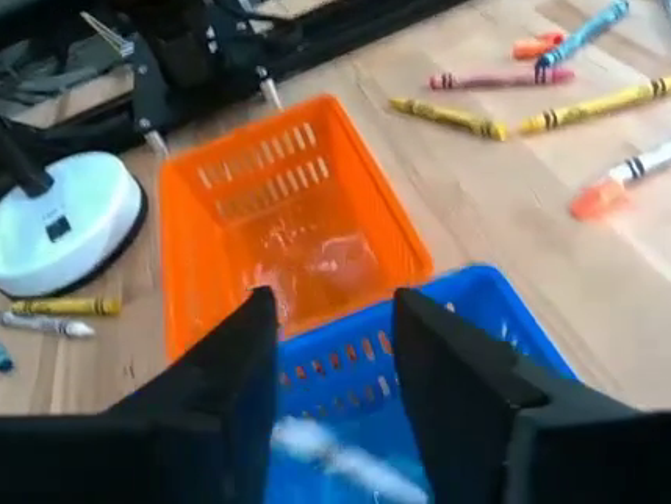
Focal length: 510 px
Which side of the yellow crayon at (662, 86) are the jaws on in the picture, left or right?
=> Left.
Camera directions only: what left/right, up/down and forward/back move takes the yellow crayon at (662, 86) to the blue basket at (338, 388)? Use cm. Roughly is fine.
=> 19 centimetres left, 15 centimetres down, 8 centimetres back.
